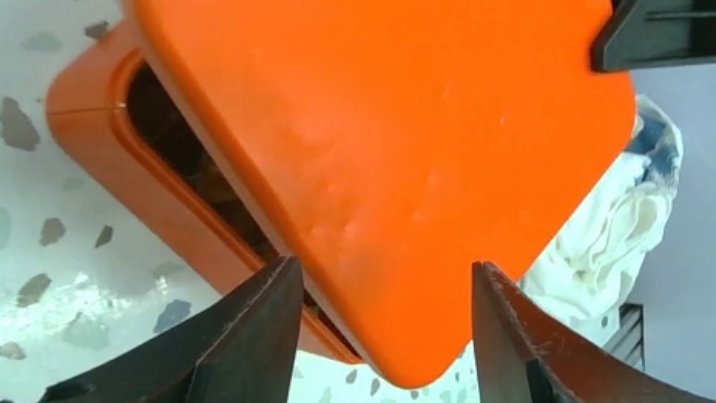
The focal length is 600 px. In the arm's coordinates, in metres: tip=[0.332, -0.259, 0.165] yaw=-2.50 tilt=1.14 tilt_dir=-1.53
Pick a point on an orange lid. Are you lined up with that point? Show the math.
Orange lid: pixel (369, 17)
Where the gripper would land if it went straight down: (100, 232)
Error right in the image ≈ 0.020 m
Error up in the image ≈ 0.071 m
Image right, in the arm's axes = (cos(yaw), sin(yaw)) = (cos(-2.50), sin(-2.50)) = (-0.801, -0.598)
Image up, in the arm's axes = (-sin(yaw), cos(yaw)) = (0.598, -0.801)
Move = error right · image right + error up · image up = 0.020 · (-0.801, -0.598) + 0.071 · (0.598, -0.801) = (0.026, -0.069) m
Target = tip + move = (0.332, -0.259) + (0.026, -0.069) = (0.358, -0.328) m
Distance to move = √(0.026² + (-0.069)²) = 0.074 m
Lined up (within 0.02 m)? 0.074 ≥ 0.02, so no
